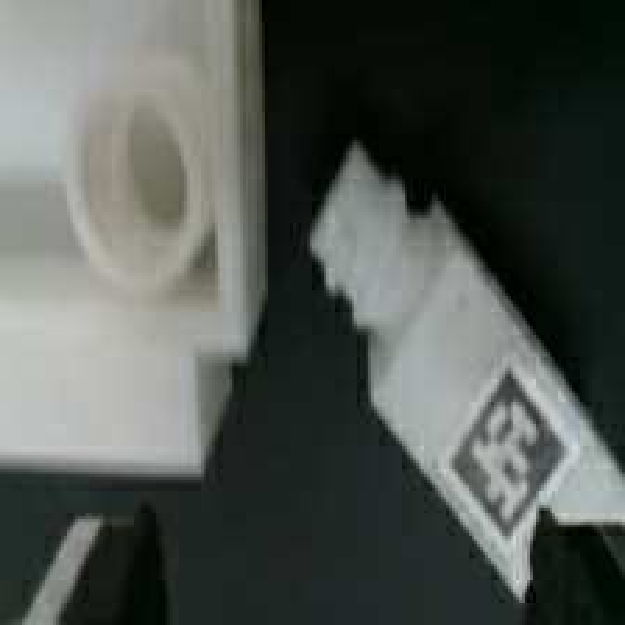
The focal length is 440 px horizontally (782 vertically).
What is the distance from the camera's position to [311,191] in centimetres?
14.5

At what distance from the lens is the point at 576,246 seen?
0.143 m

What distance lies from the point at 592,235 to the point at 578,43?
0.035 meters

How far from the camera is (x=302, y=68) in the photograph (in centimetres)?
13.8

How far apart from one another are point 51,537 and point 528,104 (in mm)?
197

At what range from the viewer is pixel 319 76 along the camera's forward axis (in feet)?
0.453

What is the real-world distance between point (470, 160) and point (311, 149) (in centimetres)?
5.1

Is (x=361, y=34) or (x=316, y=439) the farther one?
(x=316, y=439)

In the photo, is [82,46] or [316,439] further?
[316,439]

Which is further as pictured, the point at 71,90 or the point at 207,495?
the point at 207,495

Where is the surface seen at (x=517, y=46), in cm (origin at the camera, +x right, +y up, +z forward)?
(6.0, 4.4, 13.3)

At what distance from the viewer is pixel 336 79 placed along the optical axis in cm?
13.8

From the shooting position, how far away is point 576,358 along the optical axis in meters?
0.150

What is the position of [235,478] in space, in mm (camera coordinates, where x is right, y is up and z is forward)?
(-31, -37, 169)

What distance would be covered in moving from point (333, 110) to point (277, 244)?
0.031 m

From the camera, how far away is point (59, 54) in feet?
0.460

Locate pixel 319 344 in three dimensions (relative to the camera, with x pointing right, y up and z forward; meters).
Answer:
(0.001, -0.007, 0.156)

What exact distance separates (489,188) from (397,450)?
6.1 centimetres

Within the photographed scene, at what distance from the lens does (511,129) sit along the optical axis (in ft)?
0.451

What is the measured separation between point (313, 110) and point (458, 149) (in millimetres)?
46

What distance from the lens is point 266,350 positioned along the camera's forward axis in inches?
6.19
